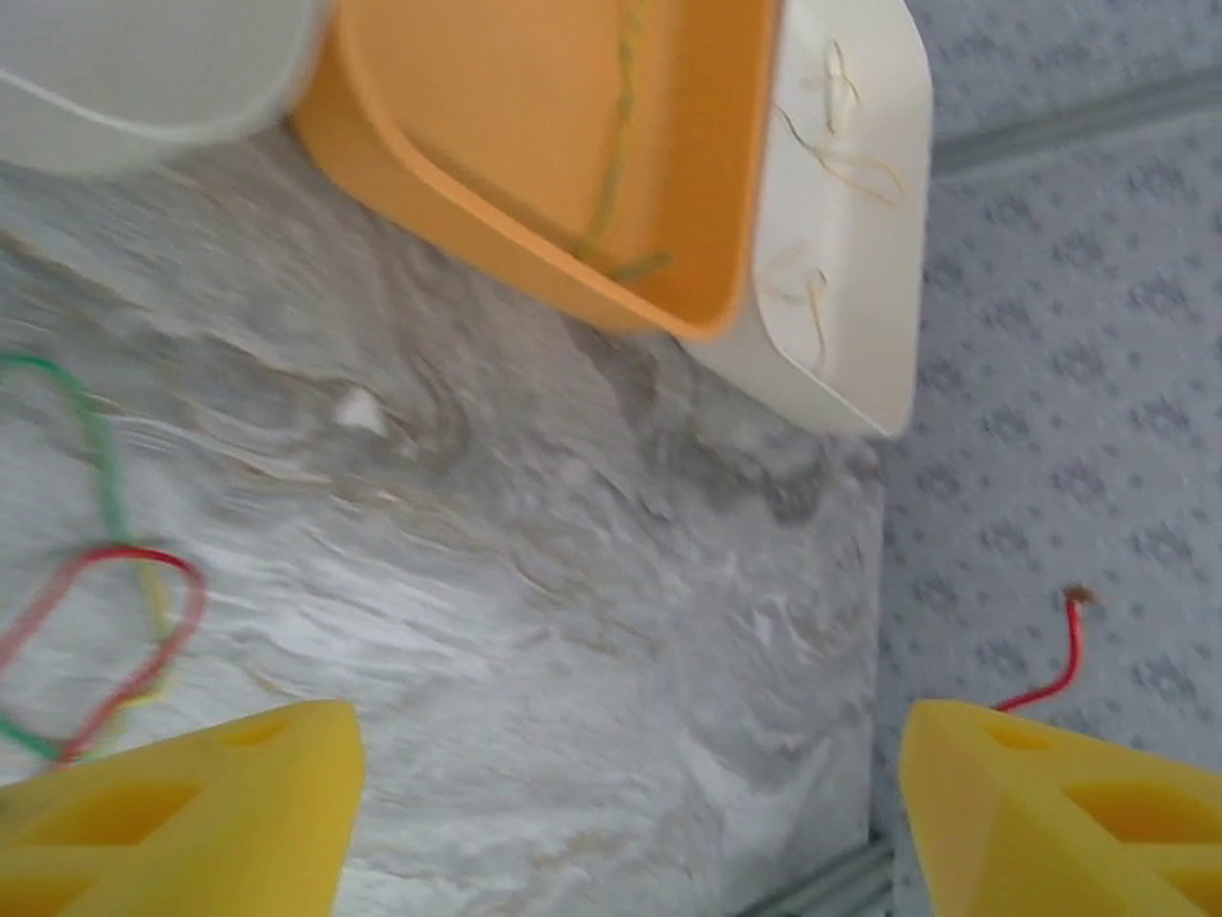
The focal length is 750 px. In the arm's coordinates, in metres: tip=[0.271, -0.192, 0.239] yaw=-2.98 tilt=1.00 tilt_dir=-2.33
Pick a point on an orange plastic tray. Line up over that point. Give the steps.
Orange plastic tray: pixel (482, 123)
Where the gripper would land: (81, 612)
Offset right in the image ~ 0.148 m
Offset up in the image ~ 0.221 m
Image right, in the arm's axes = (cos(yaw), sin(yaw)) = (cos(-2.98), sin(-2.98)) = (-0.987, -0.161)
Image up, in the arm's axes = (-sin(yaw), cos(yaw)) = (0.161, -0.987)
Move = offset right * image right + offset up * image up = 0.148 * (-0.987, -0.161) + 0.221 * (0.161, -0.987) = (-0.110, -0.242) m
Goal = tip + move = (0.271, -0.192) + (-0.110, -0.242) = (0.161, -0.434) m
Distance to move = sqrt((-0.110)**2 + (-0.242)**2) = 0.266 m
Lined up already (within 0.02 m)? 0.266 >= 0.02, so no
